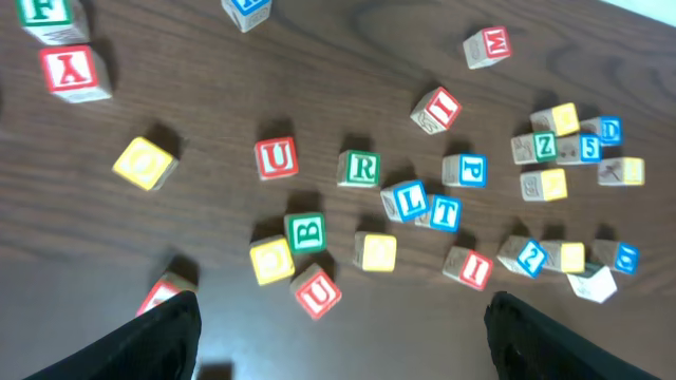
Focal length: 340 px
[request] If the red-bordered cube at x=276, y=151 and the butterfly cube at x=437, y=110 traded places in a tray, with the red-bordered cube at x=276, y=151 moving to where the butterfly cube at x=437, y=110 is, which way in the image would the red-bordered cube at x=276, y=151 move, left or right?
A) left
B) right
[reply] B
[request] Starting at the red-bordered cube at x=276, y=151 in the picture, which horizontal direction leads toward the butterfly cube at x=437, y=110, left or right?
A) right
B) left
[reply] A
